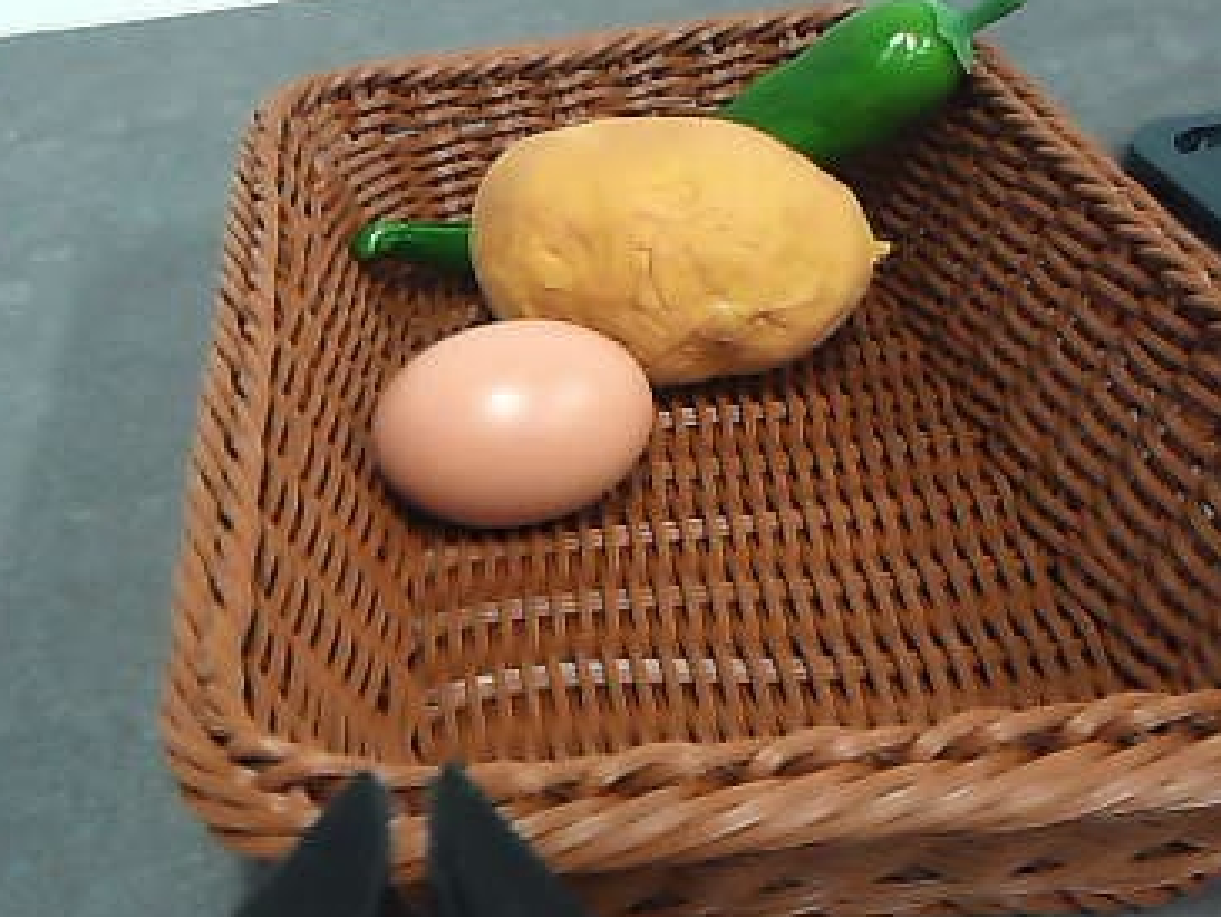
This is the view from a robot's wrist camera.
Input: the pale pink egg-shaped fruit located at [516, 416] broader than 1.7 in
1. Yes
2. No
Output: 1.
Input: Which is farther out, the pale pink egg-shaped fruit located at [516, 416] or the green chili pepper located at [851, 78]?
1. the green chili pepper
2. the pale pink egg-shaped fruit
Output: 1.
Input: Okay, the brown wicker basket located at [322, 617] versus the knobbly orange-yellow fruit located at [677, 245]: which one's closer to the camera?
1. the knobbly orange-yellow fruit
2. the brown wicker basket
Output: 2.
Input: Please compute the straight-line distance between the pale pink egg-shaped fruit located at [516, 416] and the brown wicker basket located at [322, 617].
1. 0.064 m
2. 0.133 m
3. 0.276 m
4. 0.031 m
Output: 1.
